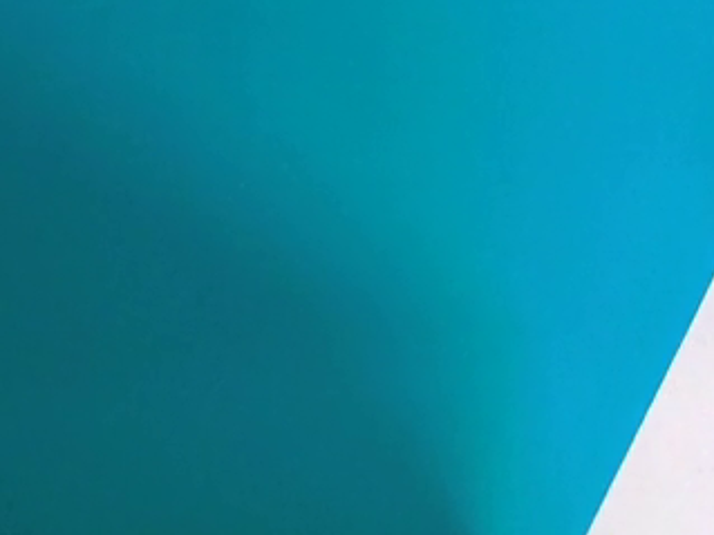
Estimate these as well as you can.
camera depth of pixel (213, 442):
7.3 cm
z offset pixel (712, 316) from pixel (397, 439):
2.8 cm
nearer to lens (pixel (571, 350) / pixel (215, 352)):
pixel (215, 352)
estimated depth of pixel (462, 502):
8.9 cm
